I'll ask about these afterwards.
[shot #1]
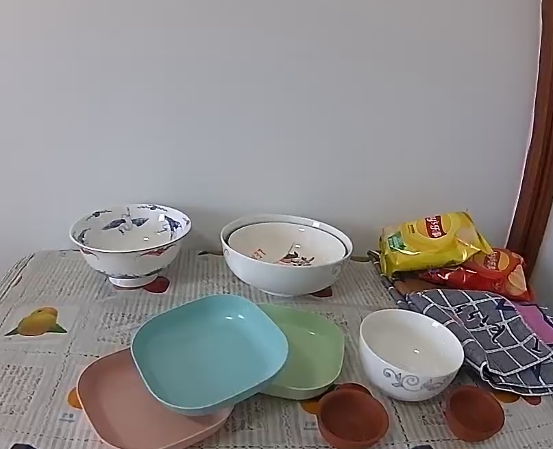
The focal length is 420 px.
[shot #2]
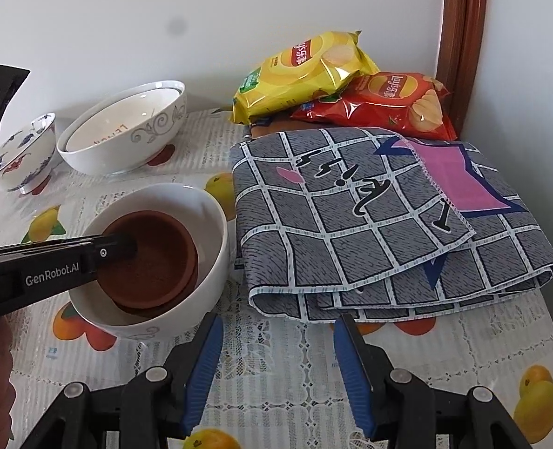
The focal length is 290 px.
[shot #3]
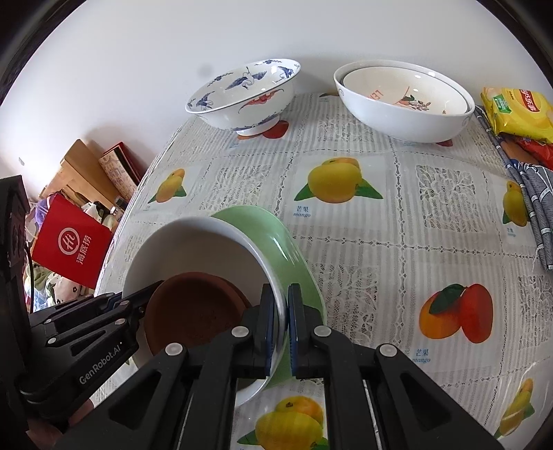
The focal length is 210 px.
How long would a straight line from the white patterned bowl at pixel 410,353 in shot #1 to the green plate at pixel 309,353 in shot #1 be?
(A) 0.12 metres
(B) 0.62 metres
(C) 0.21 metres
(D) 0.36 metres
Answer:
A
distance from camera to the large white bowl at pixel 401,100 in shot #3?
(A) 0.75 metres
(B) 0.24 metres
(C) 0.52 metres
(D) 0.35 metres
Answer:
B
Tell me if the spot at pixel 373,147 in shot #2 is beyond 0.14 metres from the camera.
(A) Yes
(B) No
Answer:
A
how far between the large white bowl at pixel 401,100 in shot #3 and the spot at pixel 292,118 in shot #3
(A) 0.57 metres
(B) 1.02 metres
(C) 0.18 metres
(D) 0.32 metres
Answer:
C
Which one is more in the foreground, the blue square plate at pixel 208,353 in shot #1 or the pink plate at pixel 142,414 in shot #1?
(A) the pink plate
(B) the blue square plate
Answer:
A
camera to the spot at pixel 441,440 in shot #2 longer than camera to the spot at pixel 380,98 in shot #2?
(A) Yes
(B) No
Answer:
B
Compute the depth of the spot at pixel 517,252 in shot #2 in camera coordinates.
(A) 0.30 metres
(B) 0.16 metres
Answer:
B
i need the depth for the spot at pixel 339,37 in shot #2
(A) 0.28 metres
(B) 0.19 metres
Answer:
A
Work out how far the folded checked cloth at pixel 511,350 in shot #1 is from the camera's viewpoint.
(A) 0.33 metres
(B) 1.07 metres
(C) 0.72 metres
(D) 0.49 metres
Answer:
D
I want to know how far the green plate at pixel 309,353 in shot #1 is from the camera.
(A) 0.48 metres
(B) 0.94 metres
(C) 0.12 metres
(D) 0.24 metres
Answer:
A
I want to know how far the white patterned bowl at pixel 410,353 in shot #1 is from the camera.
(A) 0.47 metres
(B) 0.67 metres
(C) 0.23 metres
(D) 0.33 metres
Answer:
A
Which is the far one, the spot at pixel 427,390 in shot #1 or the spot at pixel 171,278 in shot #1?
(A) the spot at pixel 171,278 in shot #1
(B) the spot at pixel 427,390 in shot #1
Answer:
A
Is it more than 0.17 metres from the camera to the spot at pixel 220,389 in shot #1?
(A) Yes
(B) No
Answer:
A
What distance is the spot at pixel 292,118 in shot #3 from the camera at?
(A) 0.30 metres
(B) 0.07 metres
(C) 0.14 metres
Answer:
A
